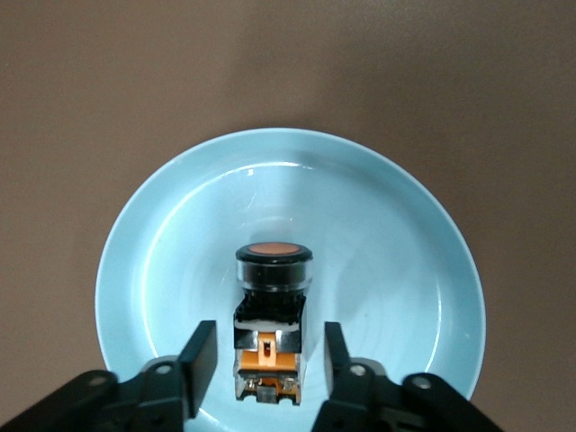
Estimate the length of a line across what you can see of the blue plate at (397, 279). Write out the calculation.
Physical size: about 17.9 cm
Opposite edges: (96, 316), (464, 242)
Size in pixels = sqrt((464 - 96)^2 + (316 - 242)^2) = 375 px
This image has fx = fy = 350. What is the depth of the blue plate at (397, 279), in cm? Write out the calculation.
Distance = focal length * physical size / size in pixels = 350 * 17.9 / 375 = 16.7 cm
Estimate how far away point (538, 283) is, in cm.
16.7
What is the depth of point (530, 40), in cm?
15.1
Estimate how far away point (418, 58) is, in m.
0.16
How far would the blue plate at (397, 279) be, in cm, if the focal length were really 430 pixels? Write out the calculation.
Distance = focal length * physical size / size in pixels = 430 * 17.9 / 375 = 20.5 cm
